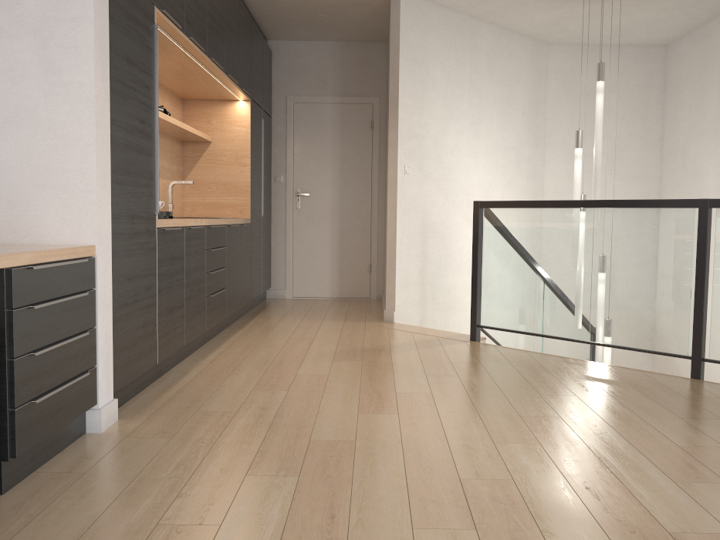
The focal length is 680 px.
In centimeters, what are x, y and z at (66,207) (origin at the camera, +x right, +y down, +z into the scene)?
(-115, -24, 269)

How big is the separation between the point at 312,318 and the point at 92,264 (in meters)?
3.29

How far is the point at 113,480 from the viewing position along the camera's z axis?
2.26 meters

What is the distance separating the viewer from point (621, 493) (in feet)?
7.19

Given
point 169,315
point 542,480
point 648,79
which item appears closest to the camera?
point 542,480

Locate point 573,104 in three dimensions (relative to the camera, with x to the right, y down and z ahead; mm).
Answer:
(2233, -1729, 7104)

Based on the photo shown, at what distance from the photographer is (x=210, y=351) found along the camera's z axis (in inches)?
174

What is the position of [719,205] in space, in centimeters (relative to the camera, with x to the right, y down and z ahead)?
(194, -35, 366)

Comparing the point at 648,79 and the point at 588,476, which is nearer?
the point at 588,476

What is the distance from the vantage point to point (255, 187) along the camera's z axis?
6238 millimetres

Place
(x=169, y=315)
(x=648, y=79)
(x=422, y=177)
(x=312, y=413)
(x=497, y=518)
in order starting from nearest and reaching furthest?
(x=497, y=518)
(x=312, y=413)
(x=169, y=315)
(x=422, y=177)
(x=648, y=79)

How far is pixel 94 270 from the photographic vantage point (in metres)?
2.70

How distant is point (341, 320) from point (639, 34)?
4.06 metres

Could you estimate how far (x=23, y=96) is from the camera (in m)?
2.66

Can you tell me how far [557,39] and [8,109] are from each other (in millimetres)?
5659

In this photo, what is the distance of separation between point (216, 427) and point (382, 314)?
348cm

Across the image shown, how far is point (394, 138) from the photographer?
5.62m

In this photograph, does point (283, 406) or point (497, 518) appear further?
point (283, 406)

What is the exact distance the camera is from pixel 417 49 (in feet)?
18.6

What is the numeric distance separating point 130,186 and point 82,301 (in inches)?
26.7

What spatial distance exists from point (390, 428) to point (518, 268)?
212 centimetres

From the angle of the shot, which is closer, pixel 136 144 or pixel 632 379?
pixel 136 144

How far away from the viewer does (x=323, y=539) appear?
1859 mm
